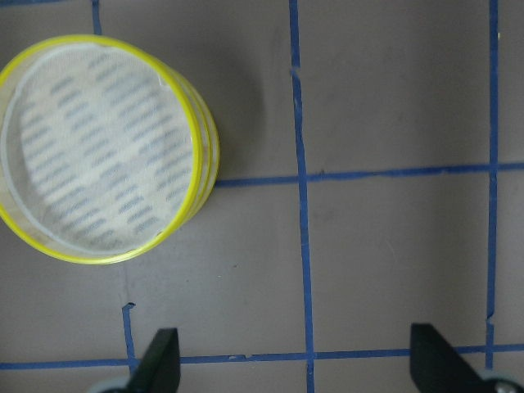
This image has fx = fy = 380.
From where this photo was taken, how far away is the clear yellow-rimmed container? 40 centimetres
